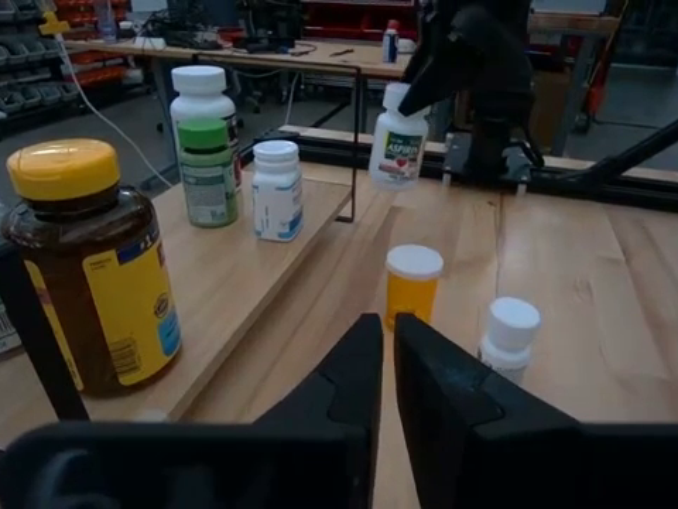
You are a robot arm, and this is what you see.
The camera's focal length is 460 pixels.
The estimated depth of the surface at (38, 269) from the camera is 0.22 meters.
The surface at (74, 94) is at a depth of 3.64 meters.
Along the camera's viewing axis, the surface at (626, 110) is 3.67 meters out.
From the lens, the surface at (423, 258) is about 0.37 meters away.
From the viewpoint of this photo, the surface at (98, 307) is 0.24 meters away.
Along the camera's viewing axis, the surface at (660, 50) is 4.42 meters out.
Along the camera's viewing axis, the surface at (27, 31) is 3.49 meters out.
